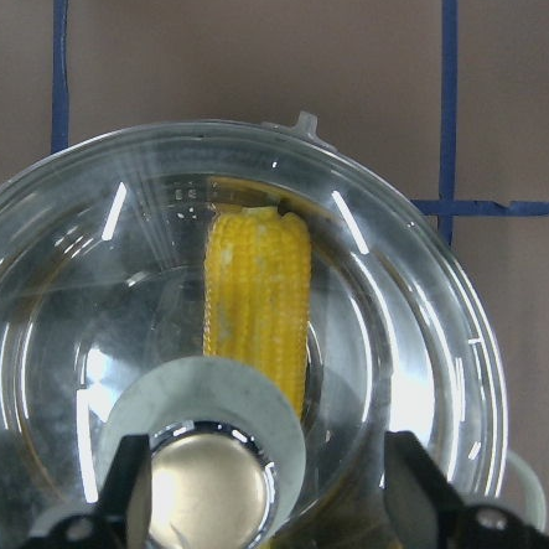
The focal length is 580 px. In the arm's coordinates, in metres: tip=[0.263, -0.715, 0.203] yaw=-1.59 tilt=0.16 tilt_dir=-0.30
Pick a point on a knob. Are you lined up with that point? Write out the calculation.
Knob: pixel (208, 486)
Going straight down, the gripper lands at: (264, 455)
Offset right in the picture: about -0.016 m
Offset up in the picture: about -0.007 m
Picture right, in the arm's axes = (cos(yaw), sin(yaw)) = (cos(-1.59), sin(-1.59)) = (-0.019, -1.000)
Picture up, in the arm's axes = (-sin(yaw), cos(yaw)) = (1.000, -0.019)
Move = offset right * picture right + offset up * picture up = -0.016 * (-0.019, -1.000) + (-0.007) * (1.000, -0.019) = (-0.007, 0.016) m
New position = tip + move = (0.263, -0.715) + (-0.007, 0.016) = (0.256, -0.699) m
Length of the move = sqrt((-0.007)^2 + 0.016^2) = 0.017 m
Lined up (within 0.02 m)? 0.017 < 0.02, so yes
